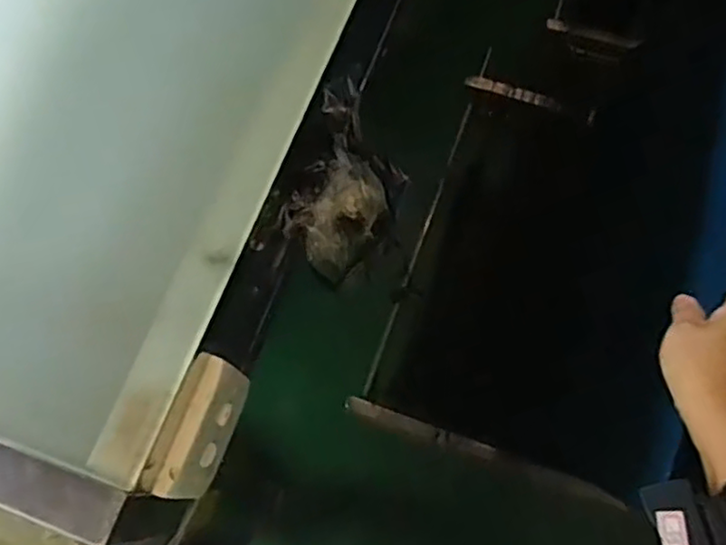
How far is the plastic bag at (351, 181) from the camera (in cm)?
47.2
